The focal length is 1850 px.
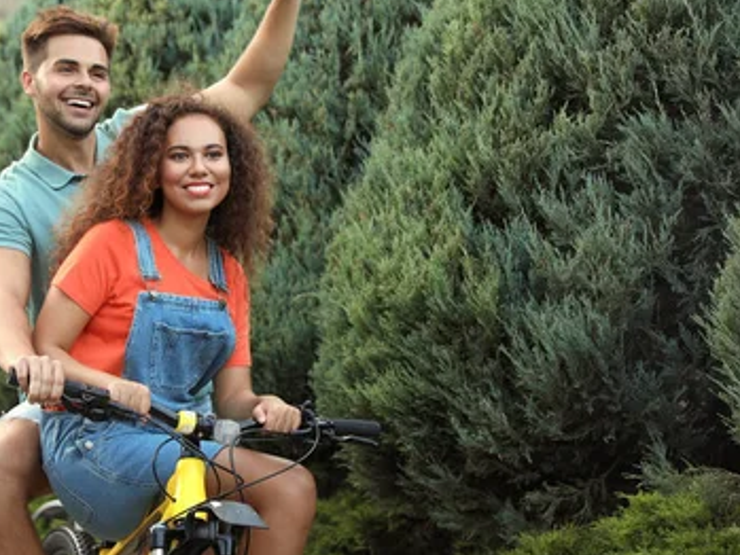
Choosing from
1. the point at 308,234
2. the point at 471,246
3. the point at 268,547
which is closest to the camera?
the point at 268,547

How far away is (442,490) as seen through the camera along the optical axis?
16.2ft

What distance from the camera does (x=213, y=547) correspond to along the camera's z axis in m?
4.06

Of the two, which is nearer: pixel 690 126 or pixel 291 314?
pixel 690 126

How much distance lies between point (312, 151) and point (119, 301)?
175 cm

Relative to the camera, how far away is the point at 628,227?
4.68 meters

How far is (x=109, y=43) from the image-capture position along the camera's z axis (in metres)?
4.83

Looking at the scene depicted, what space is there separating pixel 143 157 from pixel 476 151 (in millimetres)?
1067

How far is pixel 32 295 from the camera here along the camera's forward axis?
188 inches

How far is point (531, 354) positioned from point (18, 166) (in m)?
1.41

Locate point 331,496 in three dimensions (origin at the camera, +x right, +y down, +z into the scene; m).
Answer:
(-0.12, 0.68, 5.74)

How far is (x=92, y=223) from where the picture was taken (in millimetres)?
4313

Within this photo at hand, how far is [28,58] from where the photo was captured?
15.8 feet

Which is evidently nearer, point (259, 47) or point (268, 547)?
point (268, 547)

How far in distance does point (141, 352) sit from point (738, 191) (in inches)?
63.9

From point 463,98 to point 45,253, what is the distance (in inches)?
47.5

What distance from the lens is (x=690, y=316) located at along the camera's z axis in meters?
4.77

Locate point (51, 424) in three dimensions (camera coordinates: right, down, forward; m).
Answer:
(-0.73, 0.34, 4.24)

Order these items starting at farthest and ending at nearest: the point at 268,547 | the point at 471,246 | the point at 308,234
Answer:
the point at 308,234 > the point at 471,246 > the point at 268,547

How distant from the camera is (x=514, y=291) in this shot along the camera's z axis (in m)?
4.76

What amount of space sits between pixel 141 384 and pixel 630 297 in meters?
1.37

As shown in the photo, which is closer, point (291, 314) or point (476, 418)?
point (476, 418)

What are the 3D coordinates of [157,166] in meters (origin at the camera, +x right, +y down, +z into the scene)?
(-0.49, -0.25, 4.22)
